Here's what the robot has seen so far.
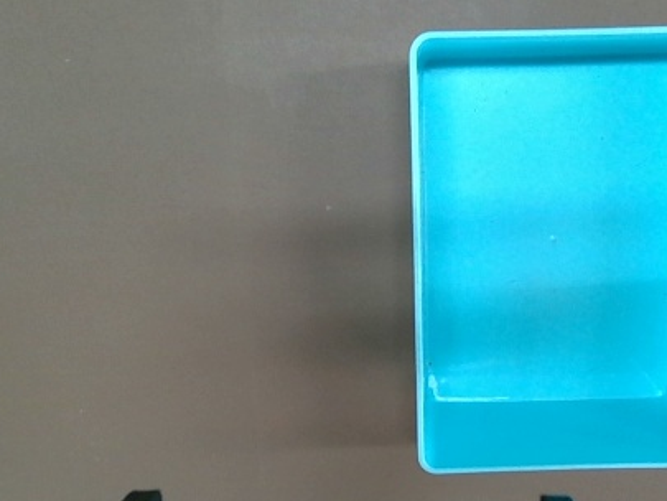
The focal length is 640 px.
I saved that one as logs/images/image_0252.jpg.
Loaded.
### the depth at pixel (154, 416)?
About 601 mm.

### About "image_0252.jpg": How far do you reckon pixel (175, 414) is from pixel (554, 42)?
About 451 mm.

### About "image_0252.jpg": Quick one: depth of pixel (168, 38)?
About 527 mm.

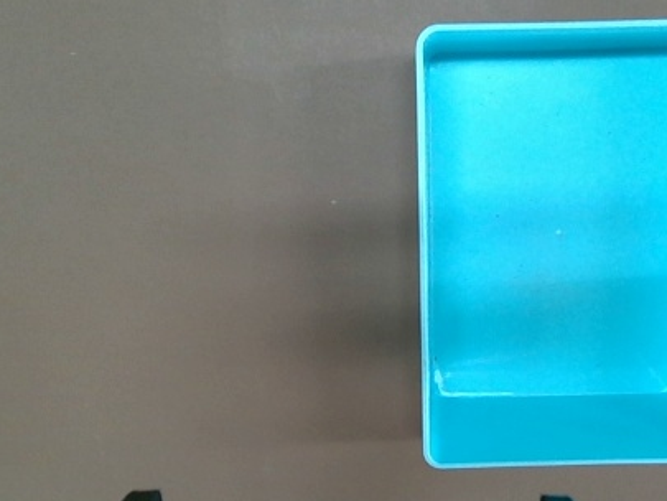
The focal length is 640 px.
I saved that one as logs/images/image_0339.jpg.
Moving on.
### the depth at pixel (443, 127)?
About 517 mm.

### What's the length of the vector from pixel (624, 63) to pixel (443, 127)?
About 151 mm.

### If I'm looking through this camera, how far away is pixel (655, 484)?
About 564 mm.

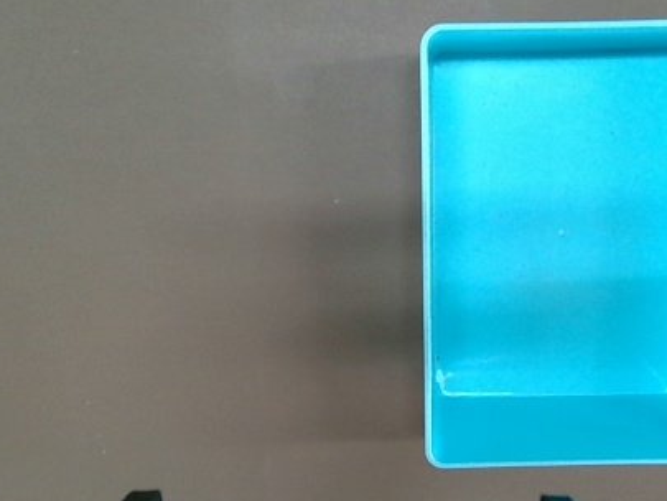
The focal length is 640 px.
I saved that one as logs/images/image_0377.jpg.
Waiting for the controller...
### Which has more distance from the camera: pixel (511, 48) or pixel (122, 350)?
Pixel (122, 350).

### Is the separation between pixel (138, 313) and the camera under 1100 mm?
Yes.

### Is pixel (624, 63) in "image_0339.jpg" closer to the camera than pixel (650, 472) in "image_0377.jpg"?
Yes.

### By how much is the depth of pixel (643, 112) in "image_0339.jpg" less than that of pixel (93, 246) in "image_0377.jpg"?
78 mm.

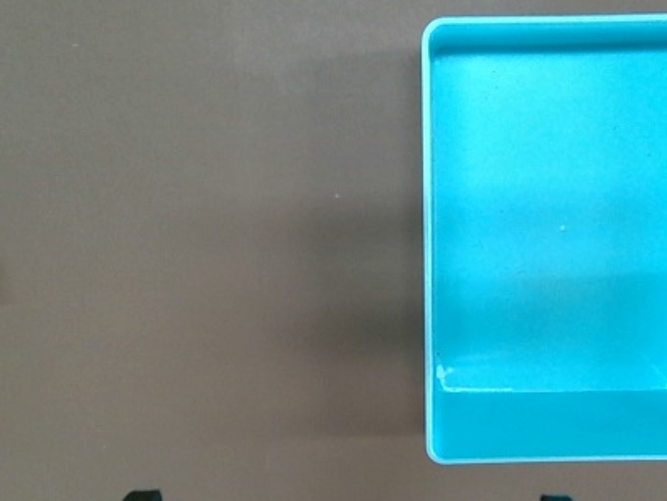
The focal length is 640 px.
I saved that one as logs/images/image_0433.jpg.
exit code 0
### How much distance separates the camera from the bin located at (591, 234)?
About 520 mm.

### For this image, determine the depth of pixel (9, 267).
About 586 mm.

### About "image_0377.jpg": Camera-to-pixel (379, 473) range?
About 592 mm.

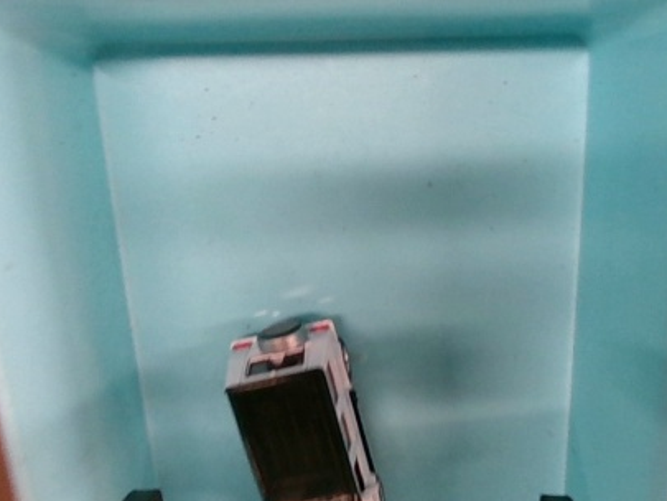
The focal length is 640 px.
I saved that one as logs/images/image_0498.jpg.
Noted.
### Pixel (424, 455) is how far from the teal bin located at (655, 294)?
About 155 mm.

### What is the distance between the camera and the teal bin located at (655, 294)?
About 229 mm.

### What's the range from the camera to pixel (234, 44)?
About 286 mm.

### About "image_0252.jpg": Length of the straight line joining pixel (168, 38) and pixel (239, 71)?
About 60 mm.

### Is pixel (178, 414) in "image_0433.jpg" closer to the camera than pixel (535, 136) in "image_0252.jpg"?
No.

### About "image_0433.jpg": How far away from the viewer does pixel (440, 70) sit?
About 505 mm.

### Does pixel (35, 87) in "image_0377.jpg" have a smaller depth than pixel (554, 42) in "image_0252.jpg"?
No.

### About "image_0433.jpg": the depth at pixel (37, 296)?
About 589 mm.

